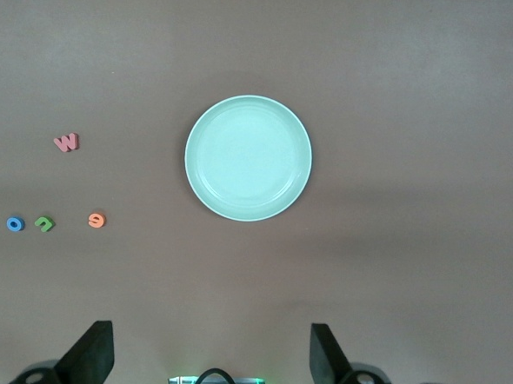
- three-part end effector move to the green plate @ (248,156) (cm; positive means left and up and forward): [-3.3, 9.9, 39.5]
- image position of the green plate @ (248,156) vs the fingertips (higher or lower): higher
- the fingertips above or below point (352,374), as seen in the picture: above
